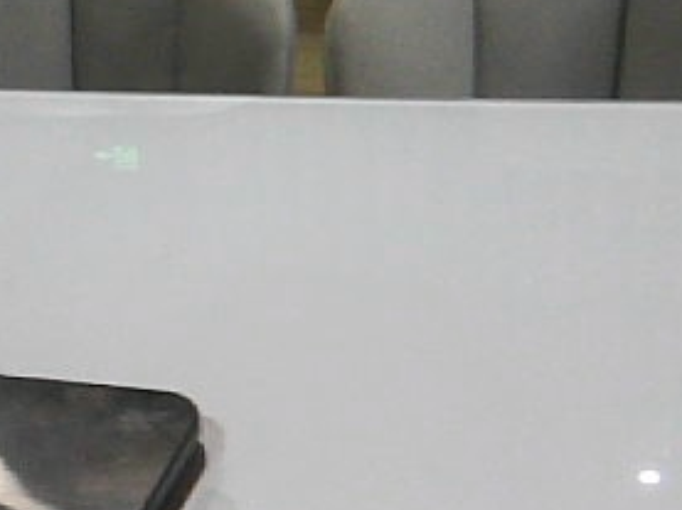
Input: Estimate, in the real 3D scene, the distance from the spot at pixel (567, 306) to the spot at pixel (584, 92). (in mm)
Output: 598 mm
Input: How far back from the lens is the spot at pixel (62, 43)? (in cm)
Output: 126.5 cm
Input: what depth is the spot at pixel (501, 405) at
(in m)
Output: 0.526 m
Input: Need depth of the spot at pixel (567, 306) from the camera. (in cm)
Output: 60.4 cm
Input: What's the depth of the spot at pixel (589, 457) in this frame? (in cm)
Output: 49.0 cm
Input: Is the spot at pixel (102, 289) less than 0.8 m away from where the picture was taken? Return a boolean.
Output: true
